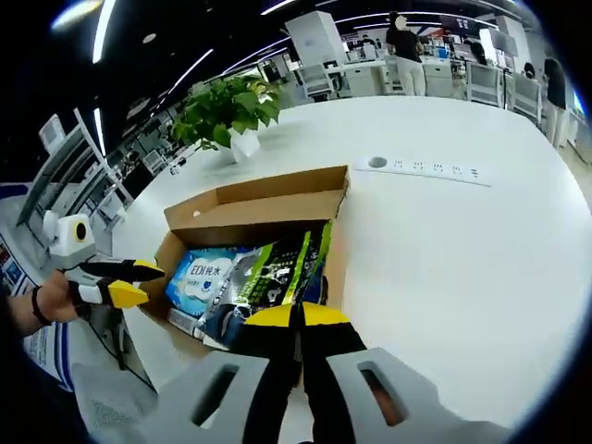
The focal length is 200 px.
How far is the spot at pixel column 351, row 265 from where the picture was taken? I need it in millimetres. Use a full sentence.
The distance between the camera and the spot at pixel column 351, row 265 comes out to 242 mm.
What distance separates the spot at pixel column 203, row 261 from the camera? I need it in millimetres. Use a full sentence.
The depth of the spot at pixel column 203, row 261 is 288 mm.
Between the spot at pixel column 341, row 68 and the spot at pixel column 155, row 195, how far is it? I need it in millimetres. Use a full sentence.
A straight line from the spot at pixel column 155, row 195 to the spot at pixel column 341, row 68 would be 3091 mm long.
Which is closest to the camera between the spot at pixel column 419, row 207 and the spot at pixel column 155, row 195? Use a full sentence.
Of the spot at pixel column 419, row 207 and the spot at pixel column 155, row 195, the shallower in depth is the spot at pixel column 419, row 207.
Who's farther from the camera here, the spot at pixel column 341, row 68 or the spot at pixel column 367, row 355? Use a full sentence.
Comparing the spot at pixel column 367, row 355 and the spot at pixel column 341, row 68, the more distant object is the spot at pixel column 341, row 68.
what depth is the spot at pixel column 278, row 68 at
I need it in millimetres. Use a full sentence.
From the viewpoint of this photo, the spot at pixel column 278, row 68 is 4532 mm away.
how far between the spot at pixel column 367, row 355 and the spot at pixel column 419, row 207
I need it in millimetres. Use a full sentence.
The spot at pixel column 367, row 355 and the spot at pixel column 419, row 207 are 271 mm apart.
